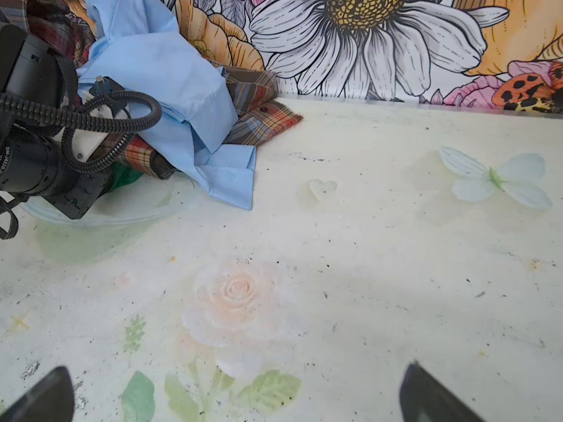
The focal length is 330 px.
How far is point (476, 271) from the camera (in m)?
0.308
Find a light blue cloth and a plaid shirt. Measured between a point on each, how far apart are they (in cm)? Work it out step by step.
Light blue cloth: at (142, 52), depth ≈ 43.1 cm
Plaid shirt: at (20, 5), depth ≈ 39.5 cm
Offset in the image plane ≈ 14.0 cm
Depth offset = 43.1 − 39.5 = 3.6 cm
Straight-line distance = √(offset in the image plane² + depth offset²) = √(14.0² + 3.6²) = 14.5 cm
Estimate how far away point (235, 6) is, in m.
0.511
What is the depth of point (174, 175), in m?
0.467
